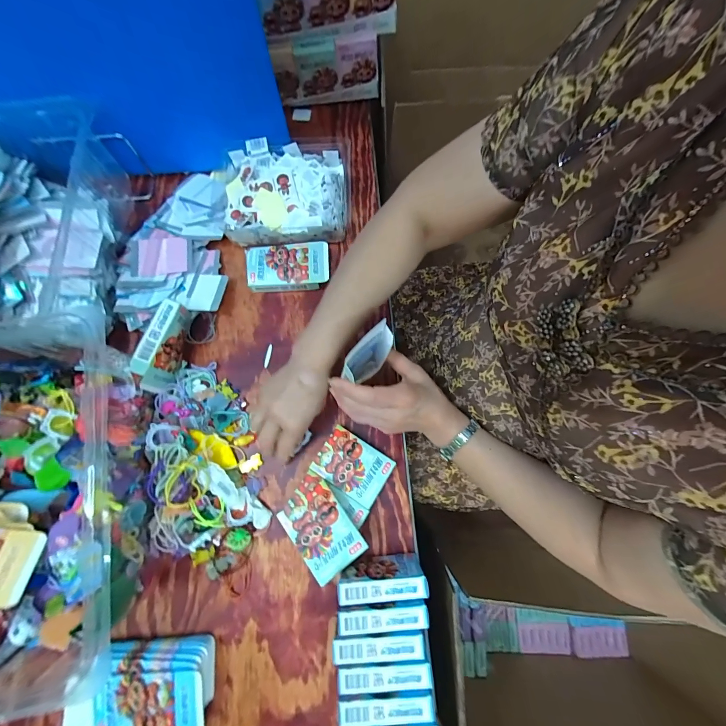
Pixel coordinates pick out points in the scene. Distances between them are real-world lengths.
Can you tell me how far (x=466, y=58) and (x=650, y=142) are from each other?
4.113 ft

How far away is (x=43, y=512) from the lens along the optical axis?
0.358m

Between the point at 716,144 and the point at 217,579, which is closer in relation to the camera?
the point at 716,144

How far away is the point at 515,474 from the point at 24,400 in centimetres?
57.6

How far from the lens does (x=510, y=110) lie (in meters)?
0.239

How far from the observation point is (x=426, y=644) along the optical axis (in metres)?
0.337

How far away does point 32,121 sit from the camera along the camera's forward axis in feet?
1.574

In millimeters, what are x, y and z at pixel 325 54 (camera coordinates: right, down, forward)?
(-62, -510, 541)

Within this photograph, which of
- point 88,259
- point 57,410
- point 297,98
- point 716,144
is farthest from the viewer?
point 297,98

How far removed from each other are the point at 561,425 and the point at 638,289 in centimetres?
9.8

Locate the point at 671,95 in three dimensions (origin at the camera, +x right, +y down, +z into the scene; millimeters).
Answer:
(158, -137, 168)

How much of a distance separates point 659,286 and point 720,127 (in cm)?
7.3

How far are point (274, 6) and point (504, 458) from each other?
705 millimetres

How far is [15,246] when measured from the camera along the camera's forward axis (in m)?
0.447

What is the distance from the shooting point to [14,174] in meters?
0.489

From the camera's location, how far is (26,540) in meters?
0.319

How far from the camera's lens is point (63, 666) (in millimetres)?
301

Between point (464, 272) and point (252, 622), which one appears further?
point (464, 272)

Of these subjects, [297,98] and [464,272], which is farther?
[297,98]

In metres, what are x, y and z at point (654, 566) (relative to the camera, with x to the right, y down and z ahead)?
(0.228, 0.159, 0.256)

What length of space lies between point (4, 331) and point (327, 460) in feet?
1.477

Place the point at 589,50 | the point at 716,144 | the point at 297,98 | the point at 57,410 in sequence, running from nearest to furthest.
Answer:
the point at 716,144
the point at 589,50
the point at 57,410
the point at 297,98

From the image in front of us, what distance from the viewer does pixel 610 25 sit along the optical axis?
6.83 inches
